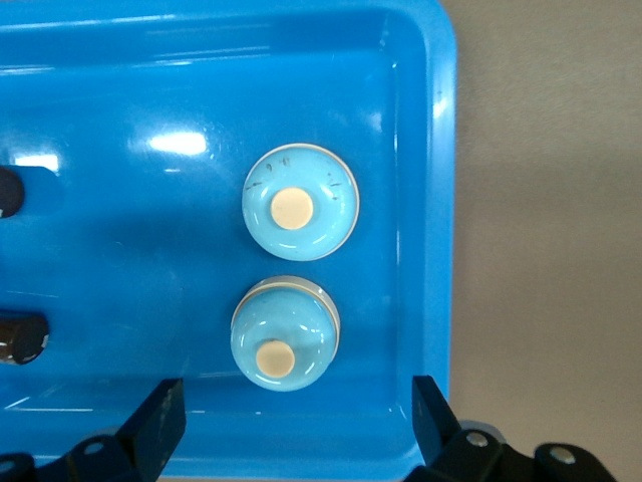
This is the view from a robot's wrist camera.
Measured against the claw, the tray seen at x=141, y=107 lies left.
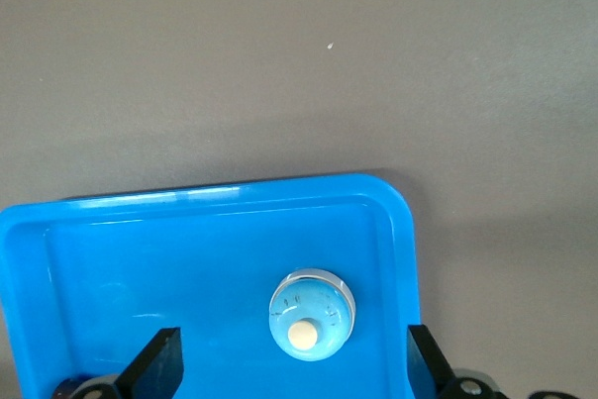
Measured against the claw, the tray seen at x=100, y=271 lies left.
